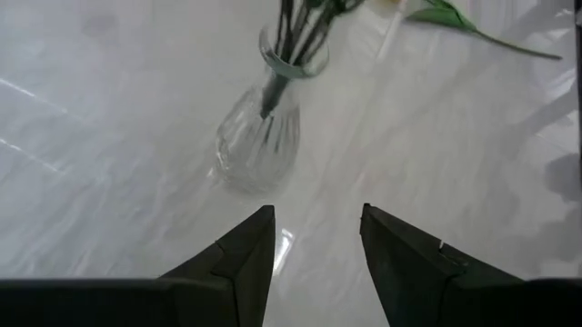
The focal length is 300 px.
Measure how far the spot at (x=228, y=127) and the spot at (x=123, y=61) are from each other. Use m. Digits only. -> 0.116
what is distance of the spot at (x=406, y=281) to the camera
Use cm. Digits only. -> 7.3
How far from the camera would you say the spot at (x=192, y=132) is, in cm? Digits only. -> 26.9
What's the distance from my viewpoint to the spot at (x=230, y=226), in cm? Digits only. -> 25.1
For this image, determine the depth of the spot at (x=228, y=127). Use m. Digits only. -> 0.280
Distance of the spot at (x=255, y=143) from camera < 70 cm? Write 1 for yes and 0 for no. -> 1
